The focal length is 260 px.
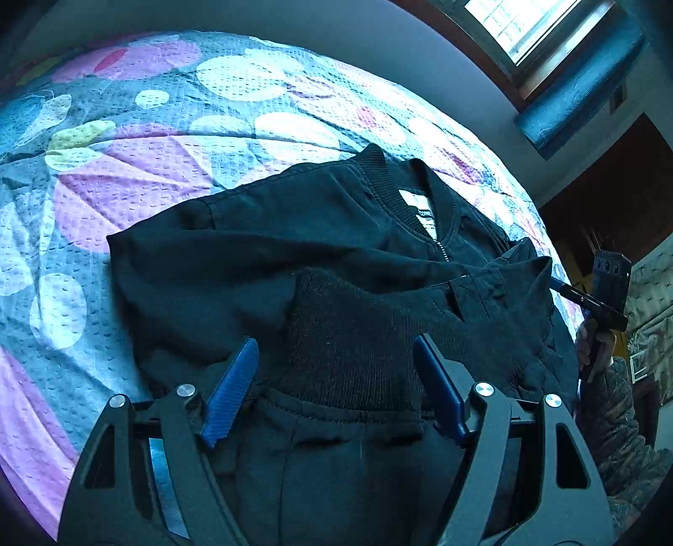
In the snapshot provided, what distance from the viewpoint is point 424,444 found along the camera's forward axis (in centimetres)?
10.4

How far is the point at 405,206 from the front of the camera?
0.24 meters

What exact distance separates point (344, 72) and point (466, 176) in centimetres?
28.2

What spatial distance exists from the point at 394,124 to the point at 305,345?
34.8 centimetres

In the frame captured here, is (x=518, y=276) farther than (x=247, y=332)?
Yes

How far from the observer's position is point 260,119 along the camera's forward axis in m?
0.21

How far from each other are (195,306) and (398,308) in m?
0.11

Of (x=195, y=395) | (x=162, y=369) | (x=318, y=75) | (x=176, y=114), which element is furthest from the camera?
(x=318, y=75)

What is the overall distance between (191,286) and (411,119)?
424 millimetres

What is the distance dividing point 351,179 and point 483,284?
158 mm

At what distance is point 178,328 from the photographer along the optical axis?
0.10 meters

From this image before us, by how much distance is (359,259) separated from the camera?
0.17 m

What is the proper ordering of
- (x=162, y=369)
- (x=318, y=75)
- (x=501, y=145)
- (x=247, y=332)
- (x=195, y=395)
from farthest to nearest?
1. (x=501, y=145)
2. (x=318, y=75)
3. (x=247, y=332)
4. (x=162, y=369)
5. (x=195, y=395)

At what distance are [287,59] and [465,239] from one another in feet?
1.17

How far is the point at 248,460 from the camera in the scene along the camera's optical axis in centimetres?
8.5

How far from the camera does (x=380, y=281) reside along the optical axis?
17.9 centimetres

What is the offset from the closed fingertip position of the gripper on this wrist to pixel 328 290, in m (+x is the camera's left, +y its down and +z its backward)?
(0.003, -0.026, -0.001)

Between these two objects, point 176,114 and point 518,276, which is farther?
point 518,276

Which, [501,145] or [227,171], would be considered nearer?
[227,171]

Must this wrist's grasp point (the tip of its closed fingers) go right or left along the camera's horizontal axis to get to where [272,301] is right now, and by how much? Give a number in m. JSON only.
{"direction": "left", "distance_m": 0.033}

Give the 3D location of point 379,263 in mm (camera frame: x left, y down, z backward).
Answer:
(-30, -6, -178)

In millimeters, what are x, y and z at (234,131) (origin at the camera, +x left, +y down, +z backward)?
(88, -123, -189)

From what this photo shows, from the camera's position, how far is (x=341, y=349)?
119mm

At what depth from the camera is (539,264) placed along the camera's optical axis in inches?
10.94

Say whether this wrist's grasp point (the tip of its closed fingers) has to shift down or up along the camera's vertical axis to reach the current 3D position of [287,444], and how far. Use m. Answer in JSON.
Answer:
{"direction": "down", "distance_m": 0.041}

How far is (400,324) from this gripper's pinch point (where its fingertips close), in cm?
3.8

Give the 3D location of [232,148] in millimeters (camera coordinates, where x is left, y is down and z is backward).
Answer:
(84, -101, -182)
